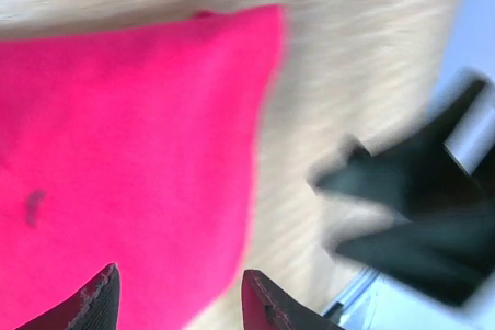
| the cloth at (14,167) side-to-side offset from the fingertips | 7.0 cm left |
| distance from camera to the cloth | 17.7 cm |
